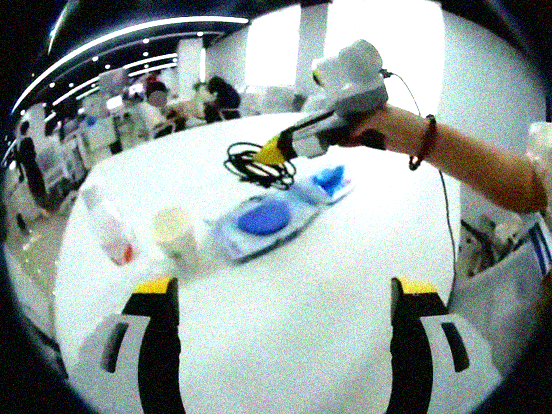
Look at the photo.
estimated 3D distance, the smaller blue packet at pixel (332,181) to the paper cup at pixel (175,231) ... 0.35 m.
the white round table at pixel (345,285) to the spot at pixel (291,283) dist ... 0.08 m.
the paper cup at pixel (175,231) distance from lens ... 0.20 m.
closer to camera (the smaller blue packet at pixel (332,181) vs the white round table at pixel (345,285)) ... The white round table.
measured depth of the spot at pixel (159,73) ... 3.52 m.
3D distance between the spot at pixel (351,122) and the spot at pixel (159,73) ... 6.32 m.
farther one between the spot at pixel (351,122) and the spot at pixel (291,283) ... The spot at pixel (291,283).
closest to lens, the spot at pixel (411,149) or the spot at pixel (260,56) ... The spot at pixel (411,149).
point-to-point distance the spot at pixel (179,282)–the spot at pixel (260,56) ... 4.25 m.
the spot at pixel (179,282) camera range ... 0.22 m.
